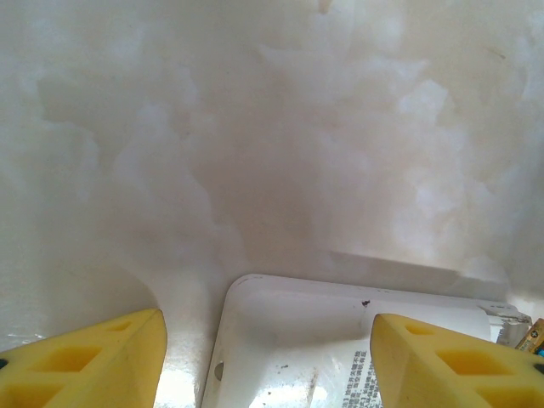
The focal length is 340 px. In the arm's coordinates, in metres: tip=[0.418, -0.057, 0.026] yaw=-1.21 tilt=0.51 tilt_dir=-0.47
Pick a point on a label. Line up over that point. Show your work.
Label: pixel (361, 394)
Where the gripper would land: (269, 328)
Error right in the picture ≈ 0.027 m
Error up in the picture ≈ -0.022 m
Picture right, in the arm's axes = (cos(yaw), sin(yaw)) = (cos(-1.21), sin(-1.21)) = (0.353, -0.936)
Picture up, in the arm's axes = (-sin(yaw), cos(yaw)) = (0.936, 0.353)
Move = error right * picture right + error up * picture up = 0.027 * (0.353, -0.936) + (-0.022) * (0.936, 0.353) = (-0.011, -0.033) m
Goal = tip + move = (0.418, -0.057) + (-0.011, -0.033) = (0.407, -0.090) m
Length of the move = sqrt((-0.011)^2 + (-0.033)^2) = 0.035 m
Lined up before the move (within 0.02 m)? 0.035 >= 0.02, so no
